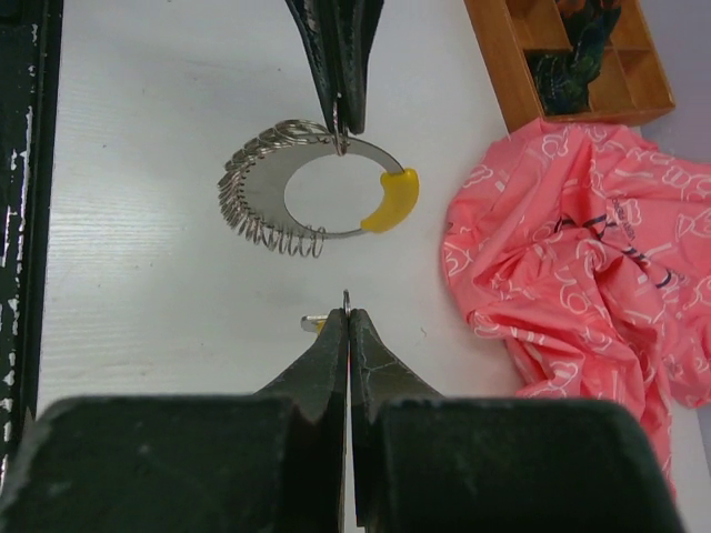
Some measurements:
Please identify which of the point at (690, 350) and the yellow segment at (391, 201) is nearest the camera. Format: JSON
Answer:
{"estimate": "yellow segment at (391, 201)"}
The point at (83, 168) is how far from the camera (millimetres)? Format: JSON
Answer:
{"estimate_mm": 326}
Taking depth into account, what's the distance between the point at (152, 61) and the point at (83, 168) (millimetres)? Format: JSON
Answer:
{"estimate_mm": 110}
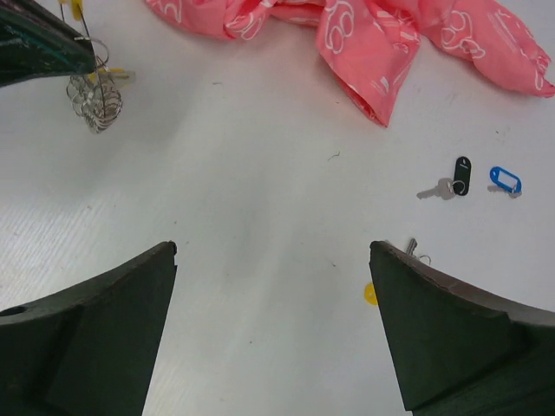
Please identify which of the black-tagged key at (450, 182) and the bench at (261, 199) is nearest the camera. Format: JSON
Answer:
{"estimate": "bench"}
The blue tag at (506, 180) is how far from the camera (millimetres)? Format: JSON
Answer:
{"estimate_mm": 416}
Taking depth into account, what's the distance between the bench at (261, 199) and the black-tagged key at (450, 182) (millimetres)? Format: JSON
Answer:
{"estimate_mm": 229}
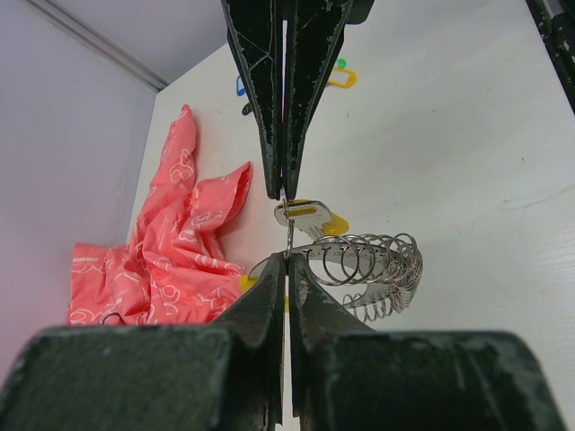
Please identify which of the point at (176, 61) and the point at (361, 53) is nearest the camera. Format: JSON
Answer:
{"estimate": "point at (361, 53)"}
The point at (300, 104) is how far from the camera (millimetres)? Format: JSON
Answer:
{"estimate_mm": 119}
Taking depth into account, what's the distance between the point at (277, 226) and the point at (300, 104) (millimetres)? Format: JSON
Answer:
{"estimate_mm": 334}
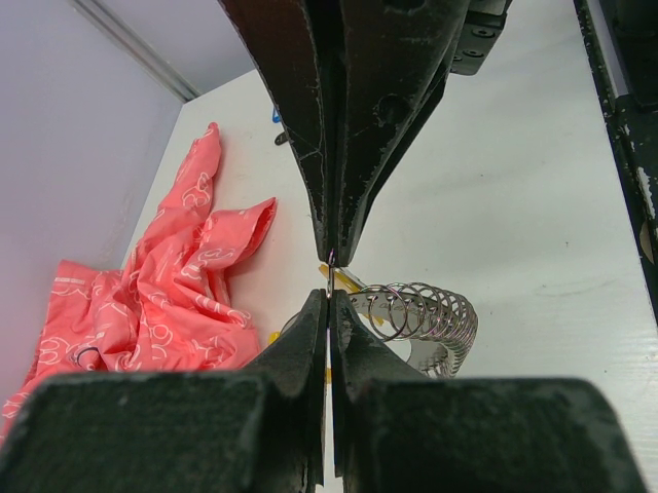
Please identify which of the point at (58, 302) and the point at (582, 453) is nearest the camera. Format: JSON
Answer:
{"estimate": "point at (582, 453)"}
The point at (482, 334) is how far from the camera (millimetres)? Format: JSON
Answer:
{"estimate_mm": 320}
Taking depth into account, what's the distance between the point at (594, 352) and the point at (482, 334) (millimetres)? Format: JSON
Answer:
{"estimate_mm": 76}
